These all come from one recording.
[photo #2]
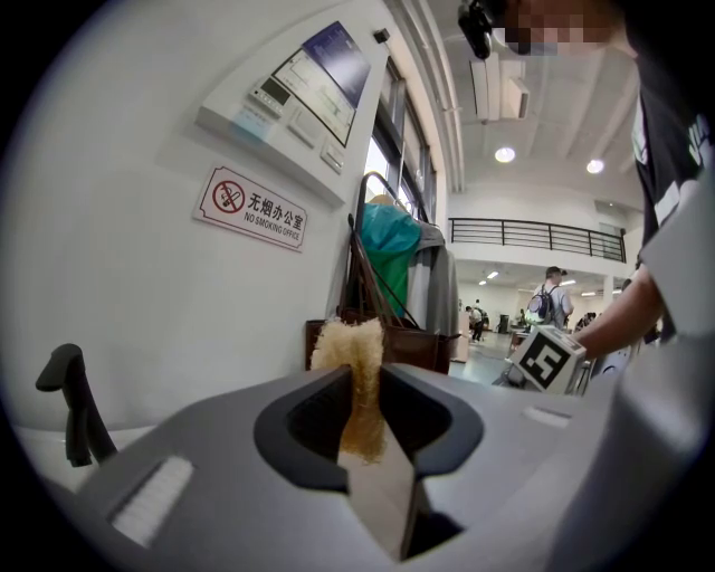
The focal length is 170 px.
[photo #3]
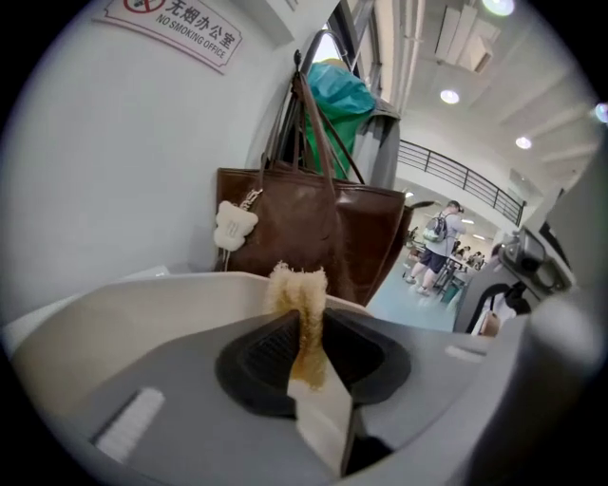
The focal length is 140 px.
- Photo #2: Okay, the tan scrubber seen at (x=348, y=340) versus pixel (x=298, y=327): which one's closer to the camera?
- The tan scrubber seen at (x=348, y=340)
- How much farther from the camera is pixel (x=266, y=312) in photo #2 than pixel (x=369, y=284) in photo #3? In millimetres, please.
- 125 millimetres
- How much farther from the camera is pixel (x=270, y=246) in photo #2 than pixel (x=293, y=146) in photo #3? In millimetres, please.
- 51 millimetres
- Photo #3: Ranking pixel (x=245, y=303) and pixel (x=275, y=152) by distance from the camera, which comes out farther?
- Pixel (x=275, y=152)
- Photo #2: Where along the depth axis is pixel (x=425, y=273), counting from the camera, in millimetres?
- Around 592 millimetres
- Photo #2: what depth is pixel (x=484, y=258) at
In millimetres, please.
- Around 3783 millimetres
